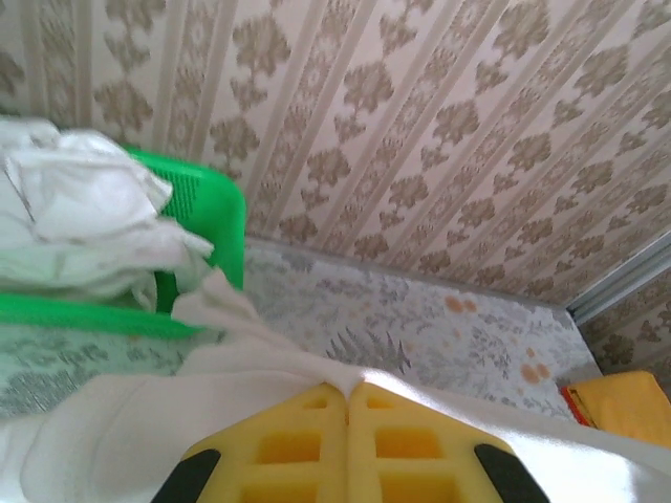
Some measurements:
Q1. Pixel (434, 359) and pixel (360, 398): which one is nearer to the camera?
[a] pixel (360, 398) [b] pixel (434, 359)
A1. a

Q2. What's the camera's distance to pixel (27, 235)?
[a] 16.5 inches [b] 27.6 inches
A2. a

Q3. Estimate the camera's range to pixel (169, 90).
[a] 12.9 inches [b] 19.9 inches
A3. b

